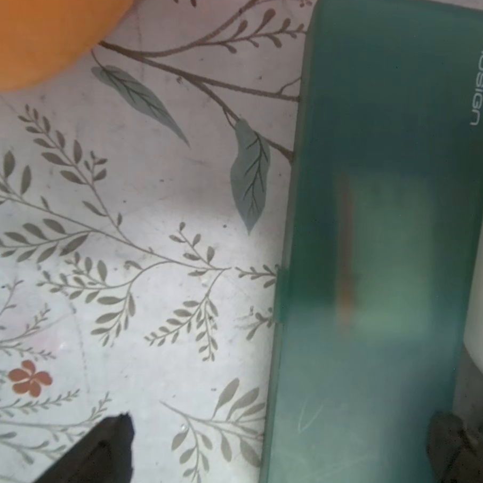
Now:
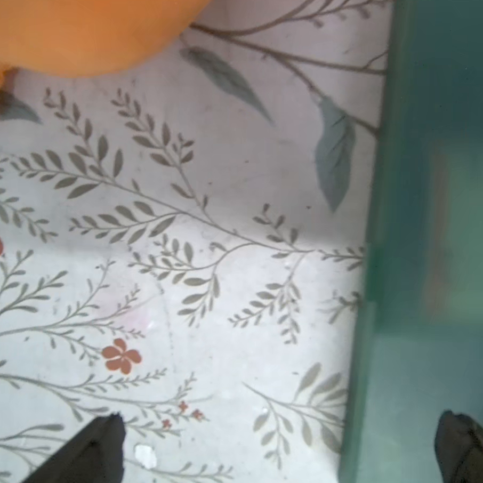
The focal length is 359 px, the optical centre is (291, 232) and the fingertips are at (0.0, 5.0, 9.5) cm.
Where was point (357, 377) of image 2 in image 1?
[272, 393]
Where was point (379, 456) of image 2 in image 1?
[288, 472]
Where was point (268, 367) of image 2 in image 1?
[186, 384]
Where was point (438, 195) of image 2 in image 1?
[343, 219]
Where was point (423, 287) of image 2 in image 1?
[335, 305]
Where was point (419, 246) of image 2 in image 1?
[326, 266]
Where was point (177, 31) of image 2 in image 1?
[83, 51]
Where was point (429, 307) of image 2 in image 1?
[341, 323]
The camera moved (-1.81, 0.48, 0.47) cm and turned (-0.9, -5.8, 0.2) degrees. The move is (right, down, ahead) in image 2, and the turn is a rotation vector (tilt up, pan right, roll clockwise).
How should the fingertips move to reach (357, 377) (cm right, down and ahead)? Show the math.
Match in image 1: (272, 393)
Lens distortion: small
Without the rotation = (272, 393) rotated by (0.9, 5.8, -0.2) degrees = (309, 386)
Disparity in x = 309 − 357 = -48 px
Pixels from centre = 309 − 291 = 18 px
Depth = (focal length × move right − pixels from centre × move ahead) / disparity = (359 × (-1.81) − 18 × 0.47) / (-48) = (-649.79 − 8.46) / (-48) = -658.25 / (-48) = 13.7 cm
Right of the camera ≈ 2.6 cm
Down from the camera ≈ 5.2 cm
Offset = (right, down, depth) − fingertips = (2.6, 5.2, 13.7) − (0.0, 5.0, 9.5) = (2.6, 0.2, 4.2) cm
Between the fingers? no
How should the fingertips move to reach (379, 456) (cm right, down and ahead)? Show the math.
Match in image 1: (288, 472)
Lens distortion: small
Without the rotation = (288, 472) rotated by (0.9, 5.8, -0.2) degrees = (325, 465)
Disparity in x = 325 − 379 = -54 px
Pixels from centre = 325 − 291 = 34 px
Depth = (focal length × move right − pixels from centre × move ahead) / disparity = (359 × (-1.81) − 34 × 0.47) / (-54) = (-649.79 − 15.98) / (-54) = -665.77 / (-54) = 12.3 cm
Right of the camera ≈ 3.1 cm
Down from the camera ≈ 7.2 cm
Offset = (right, down, depth) − fingertips = (3.1, 7.2, 12.3) − (0.0, 5.0, 9.5) = (3.1, 2.2, 2.8) cm
Between the fingers? no
